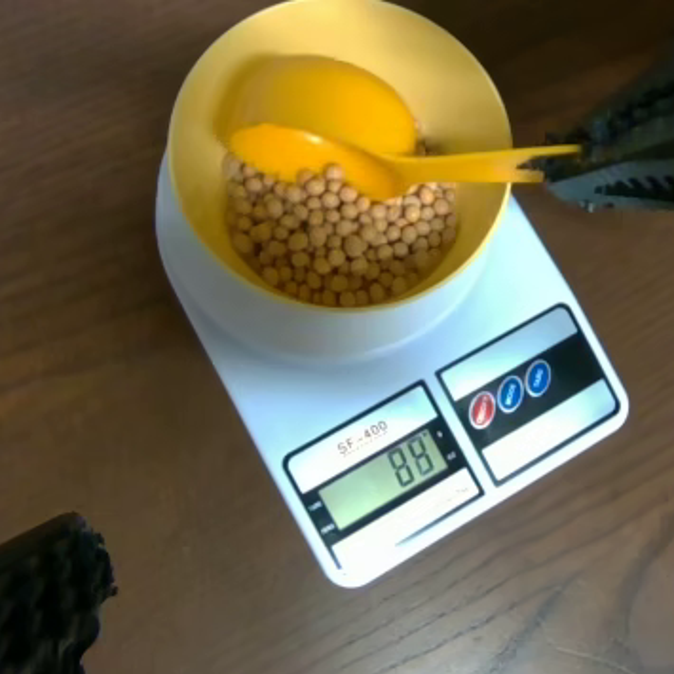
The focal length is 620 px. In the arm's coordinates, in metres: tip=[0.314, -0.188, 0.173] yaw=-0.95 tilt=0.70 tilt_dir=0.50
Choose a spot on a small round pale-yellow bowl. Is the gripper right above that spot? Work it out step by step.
Small round pale-yellow bowl: at (441, 69)
Where the gripper would land: (357, 519)
Gap right in the picture ≈ 0.026 m
Gap up in the picture ≈ 0.166 m
Picture right, in the arm's axes = (cos(yaw), sin(yaw)) = (cos(-0.95), sin(-0.95)) = (0.582, -0.813)
Picture up, in the arm's axes = (-sin(yaw), cos(yaw)) = (0.813, 0.582)
Move = gap right · picture right + gap up · picture up = 0.026 · (0.582, -0.813) + 0.166 · (0.813, 0.582) = (0.150, 0.075) m
New position = tip + move = (0.314, -0.188) + (0.150, 0.075) = (0.464, -0.113) m
Distance to move = √(0.150² + 0.075²) = 0.168 m
Lined up (within 0.02 m)? 0.168 ≥ 0.02, so no
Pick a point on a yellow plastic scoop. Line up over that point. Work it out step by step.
Yellow plastic scoop: at (319, 149)
Where the gripper would land: (357, 519)
Gap right in the picture ≈ -0.018 m
Gap up in the picture ≈ 0.120 m
Picture right, in the arm's axes = (cos(yaw), sin(yaw)) = (cos(-0.95), sin(-0.95)) = (0.582, -0.813)
Picture up, in the arm's axes = (-sin(yaw), cos(yaw)) = (0.813, 0.582)
Move = gap right · picture right + gap up · picture up = -0.018 · (0.582, -0.813) + 0.120 · (0.813, 0.582) = (0.087, 0.084) m
New position = tip + move = (0.314, -0.188) + (0.087, 0.084) = (0.401, -0.104) m
Distance to move = √(0.087² + 0.084²) = 0.121 m
Lined up before moving (within 0.02 m)? 0.121 ≥ 0.02, so no
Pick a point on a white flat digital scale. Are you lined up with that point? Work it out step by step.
White flat digital scale: at (355, 388)
Where the gripper would land: (357, 519)
Gap right in the picture ≈ -0.002 m
Gap up in the picture ≈ 0.052 m
Picture right, in the arm's axes = (cos(yaw), sin(yaw)) = (cos(-0.95), sin(-0.95)) = (0.582, -0.813)
Picture up, in the arm's axes = (-sin(yaw), cos(yaw)) = (0.813, 0.582)
Move = gap right · picture right + gap up · picture up = -0.002 · (0.582, -0.813) + 0.052 · (0.813, 0.582) = (0.041, 0.032) m
New position = tip + move = (0.314, -0.188) + (0.041, 0.032) = (0.355, -0.156) m
Distance to move = √(0.041² + 0.032²) = 0.052 m
Lined up (within 0.02 m)? 0.052 ≥ 0.02, so no
